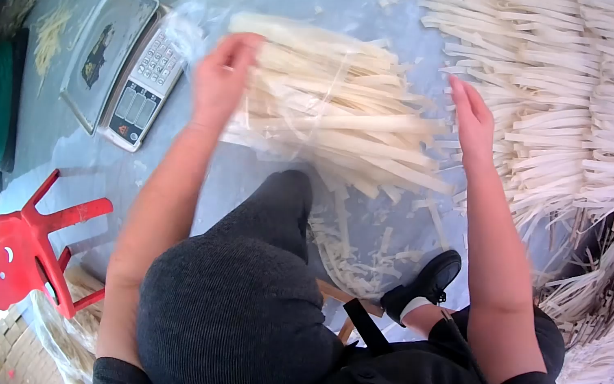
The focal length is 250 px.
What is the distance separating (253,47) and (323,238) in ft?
1.412

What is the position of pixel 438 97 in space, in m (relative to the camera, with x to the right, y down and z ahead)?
(0.280, -0.205, 0.457)

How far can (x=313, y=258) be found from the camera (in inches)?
23.07

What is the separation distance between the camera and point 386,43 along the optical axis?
40.6 cm

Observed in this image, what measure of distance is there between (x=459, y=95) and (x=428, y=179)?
13.6cm

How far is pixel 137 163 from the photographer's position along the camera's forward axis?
531 mm

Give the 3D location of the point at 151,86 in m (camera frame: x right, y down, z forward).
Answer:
(-0.346, -0.228, 0.435)

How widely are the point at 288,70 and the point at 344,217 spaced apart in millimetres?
334

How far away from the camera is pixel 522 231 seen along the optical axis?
57.8 cm

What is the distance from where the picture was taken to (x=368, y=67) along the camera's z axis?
388 millimetres

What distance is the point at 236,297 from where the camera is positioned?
6.63 inches

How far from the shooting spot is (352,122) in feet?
1.139

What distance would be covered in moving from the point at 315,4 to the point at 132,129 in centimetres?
49.3

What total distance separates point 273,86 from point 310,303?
286 mm

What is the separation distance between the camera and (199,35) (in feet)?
1.232

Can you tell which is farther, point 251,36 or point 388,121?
point 388,121

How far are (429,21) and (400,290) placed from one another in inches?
26.31

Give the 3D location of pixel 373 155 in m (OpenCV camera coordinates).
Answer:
(0.097, -0.054, 0.353)

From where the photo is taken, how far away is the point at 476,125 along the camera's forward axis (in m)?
0.268
